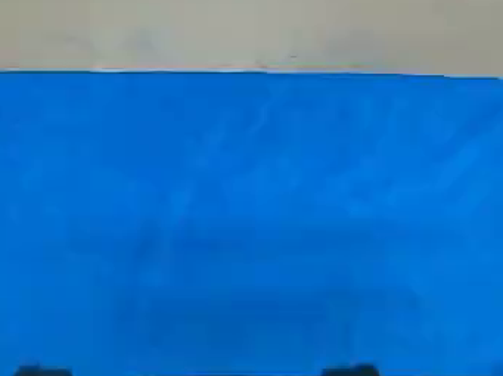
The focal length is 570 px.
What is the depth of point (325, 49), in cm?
61.0
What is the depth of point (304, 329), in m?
0.645
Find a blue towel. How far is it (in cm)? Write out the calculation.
Location: (111, 227)
Edges: (233, 72), (234, 374)
Apparent size = √((234 - 233)² + (374 - 72)²) = 302 px
Physical size ≈ 33.7 cm
Distance from the camera = focal length · physical size / apparent size = 570 · 33.7 / 302 = 63.6 cm
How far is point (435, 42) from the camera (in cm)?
61.2
